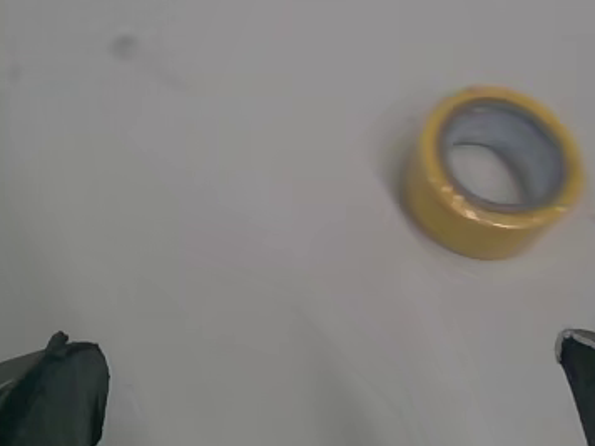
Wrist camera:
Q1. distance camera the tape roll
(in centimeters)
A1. around 18.7 cm

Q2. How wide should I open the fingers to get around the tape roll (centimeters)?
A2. around 4.9 cm

